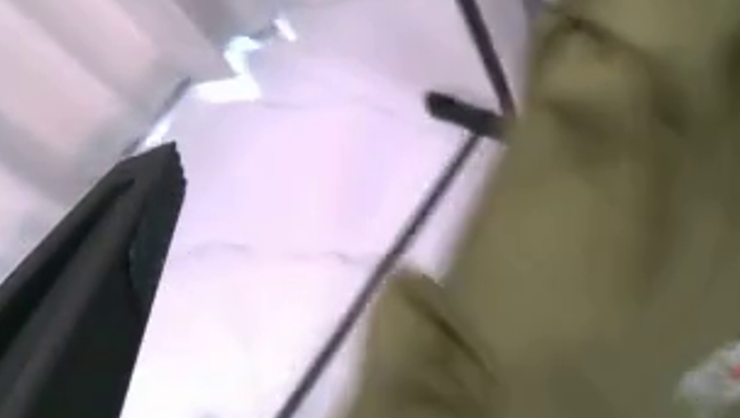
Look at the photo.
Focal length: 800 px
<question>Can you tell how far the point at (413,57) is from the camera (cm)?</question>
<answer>154.3cm</answer>
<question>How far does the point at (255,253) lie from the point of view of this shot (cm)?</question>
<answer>146.1cm</answer>
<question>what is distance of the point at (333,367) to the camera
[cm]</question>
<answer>128.1cm</answer>
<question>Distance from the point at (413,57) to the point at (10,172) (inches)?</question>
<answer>30.2in</answer>
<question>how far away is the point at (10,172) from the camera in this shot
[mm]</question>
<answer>1443mm</answer>
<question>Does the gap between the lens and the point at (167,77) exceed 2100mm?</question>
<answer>no</answer>
